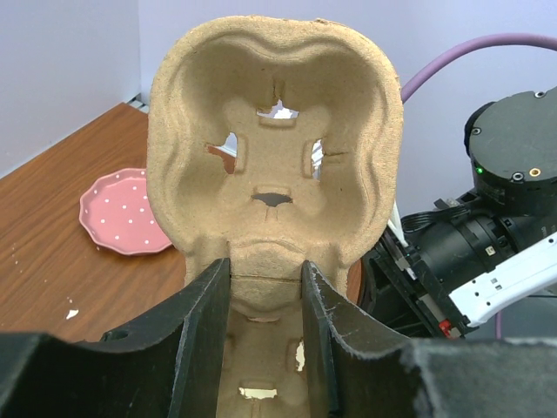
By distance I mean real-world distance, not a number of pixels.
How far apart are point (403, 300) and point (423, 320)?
0.020m

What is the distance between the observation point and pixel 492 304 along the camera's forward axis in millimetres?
247

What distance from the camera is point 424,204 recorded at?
77.6 cm

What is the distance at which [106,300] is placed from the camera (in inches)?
20.22

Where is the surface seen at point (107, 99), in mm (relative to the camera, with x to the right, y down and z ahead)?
(-401, -254, 763)

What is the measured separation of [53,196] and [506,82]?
80.6 centimetres

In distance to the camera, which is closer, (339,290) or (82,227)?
(339,290)

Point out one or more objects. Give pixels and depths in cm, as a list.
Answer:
- pulp cup carrier [274, 157]: 17.6 cm

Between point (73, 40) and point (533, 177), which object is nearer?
point (533, 177)

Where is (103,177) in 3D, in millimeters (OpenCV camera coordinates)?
(-335, -64, 624)

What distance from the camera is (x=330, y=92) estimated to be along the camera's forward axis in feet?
0.509

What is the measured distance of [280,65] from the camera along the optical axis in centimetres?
14.2

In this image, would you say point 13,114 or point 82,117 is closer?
point 13,114

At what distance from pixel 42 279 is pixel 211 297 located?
1.750 ft

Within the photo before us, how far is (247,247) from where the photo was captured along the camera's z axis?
0.144 m

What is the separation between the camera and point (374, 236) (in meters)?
0.141

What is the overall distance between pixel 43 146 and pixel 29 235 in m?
0.207

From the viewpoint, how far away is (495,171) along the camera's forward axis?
0.593 ft
